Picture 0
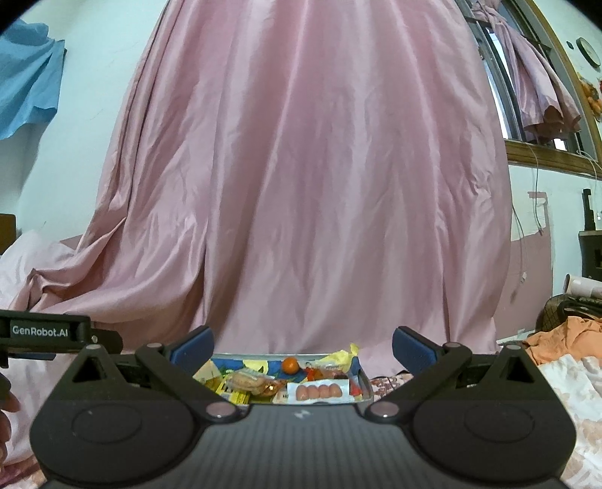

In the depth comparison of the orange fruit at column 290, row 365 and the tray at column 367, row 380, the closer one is the tray.
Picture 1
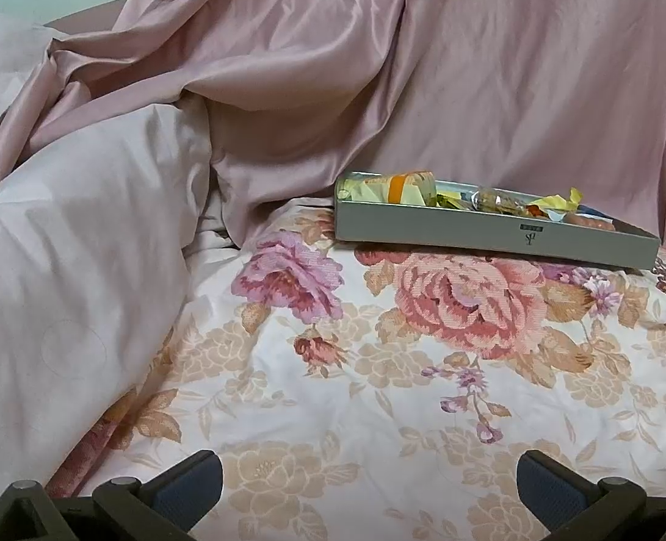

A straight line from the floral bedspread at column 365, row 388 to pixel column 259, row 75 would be 31 centimetres long.
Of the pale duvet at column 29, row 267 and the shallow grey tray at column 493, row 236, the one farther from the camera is the shallow grey tray.
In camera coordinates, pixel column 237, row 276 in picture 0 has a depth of 64 centimetres.
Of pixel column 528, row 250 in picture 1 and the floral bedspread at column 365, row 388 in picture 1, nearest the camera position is the floral bedspread at column 365, row 388 in picture 1.
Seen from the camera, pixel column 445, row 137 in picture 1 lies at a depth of 67 centimetres.
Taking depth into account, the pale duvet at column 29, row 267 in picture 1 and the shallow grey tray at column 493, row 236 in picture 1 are 37 centimetres apart.
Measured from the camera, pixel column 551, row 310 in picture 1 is 41 centimetres away.
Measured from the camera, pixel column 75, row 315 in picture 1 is 24 centimetres away.
